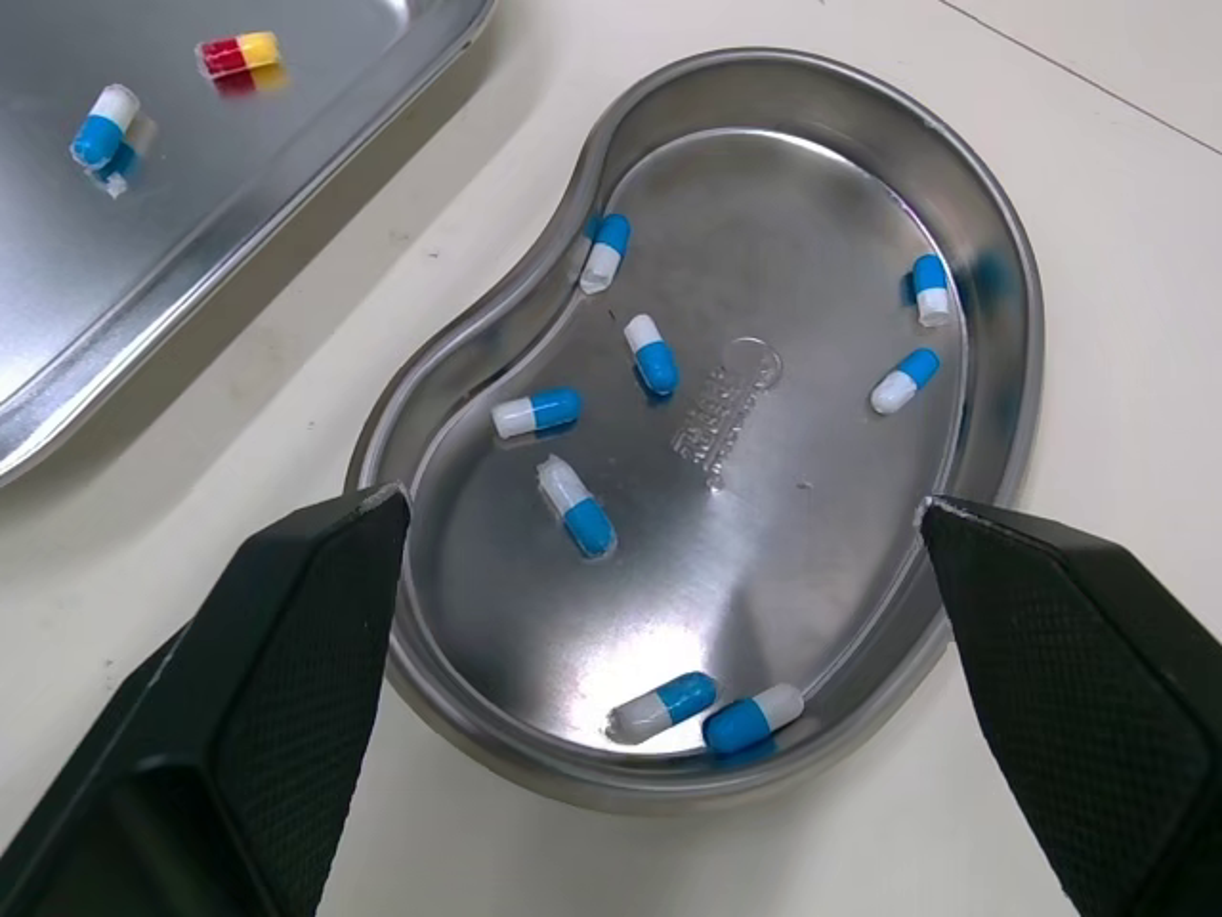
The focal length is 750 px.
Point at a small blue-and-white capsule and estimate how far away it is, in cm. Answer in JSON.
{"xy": [684, 696], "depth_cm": 14.6}
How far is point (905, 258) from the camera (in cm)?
19.7
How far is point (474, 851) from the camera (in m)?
0.136
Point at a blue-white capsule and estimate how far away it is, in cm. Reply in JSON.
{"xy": [558, 405], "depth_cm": 16.2}
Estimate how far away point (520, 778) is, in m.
0.121
